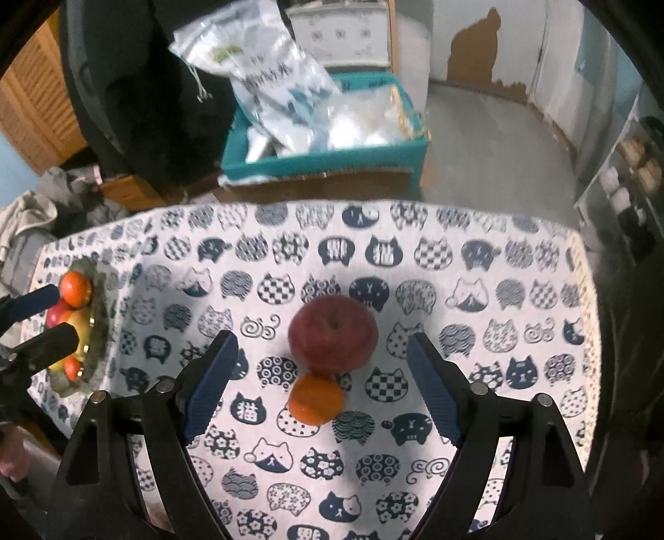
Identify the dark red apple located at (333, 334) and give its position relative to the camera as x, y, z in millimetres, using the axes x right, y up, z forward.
9, -50, 191
